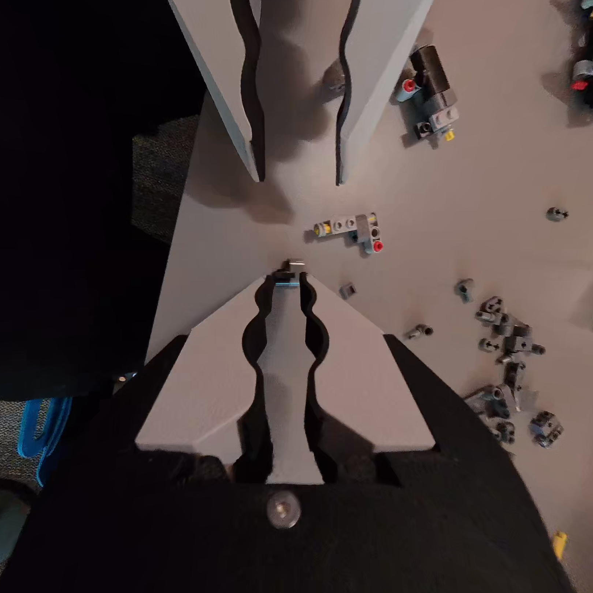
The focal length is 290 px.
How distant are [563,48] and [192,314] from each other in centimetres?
29.9

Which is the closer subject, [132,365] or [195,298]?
[195,298]

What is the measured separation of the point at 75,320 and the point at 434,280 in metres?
0.34

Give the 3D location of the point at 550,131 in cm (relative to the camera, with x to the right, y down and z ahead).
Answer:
(17.5, -11.3, 21.4)

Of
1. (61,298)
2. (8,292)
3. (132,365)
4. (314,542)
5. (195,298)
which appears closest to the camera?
(314,542)

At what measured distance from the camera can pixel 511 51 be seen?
199 mm

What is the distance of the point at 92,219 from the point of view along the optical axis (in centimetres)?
30.3

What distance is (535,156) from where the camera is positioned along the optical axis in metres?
0.21

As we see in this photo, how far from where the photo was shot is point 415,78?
0.17 meters

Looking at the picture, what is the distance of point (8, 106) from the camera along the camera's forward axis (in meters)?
0.23

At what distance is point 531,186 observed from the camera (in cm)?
21.4

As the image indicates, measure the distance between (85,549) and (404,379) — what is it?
2.89 inches

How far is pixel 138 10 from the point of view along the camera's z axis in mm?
279

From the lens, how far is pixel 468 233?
0.20m

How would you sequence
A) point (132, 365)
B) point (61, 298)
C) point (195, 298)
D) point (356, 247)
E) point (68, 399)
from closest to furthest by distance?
point (195, 298)
point (356, 247)
point (61, 298)
point (132, 365)
point (68, 399)

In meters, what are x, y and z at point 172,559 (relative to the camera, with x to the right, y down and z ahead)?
(-0.018, 0.039, 0.042)

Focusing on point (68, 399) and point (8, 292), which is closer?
point (8, 292)

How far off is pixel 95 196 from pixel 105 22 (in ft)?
0.50

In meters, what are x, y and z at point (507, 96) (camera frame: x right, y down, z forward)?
(0.137, -0.130, 0.201)

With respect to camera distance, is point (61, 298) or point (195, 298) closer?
point (195, 298)

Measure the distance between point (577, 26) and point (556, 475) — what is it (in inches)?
13.24

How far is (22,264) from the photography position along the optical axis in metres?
0.25

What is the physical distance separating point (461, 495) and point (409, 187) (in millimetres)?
172
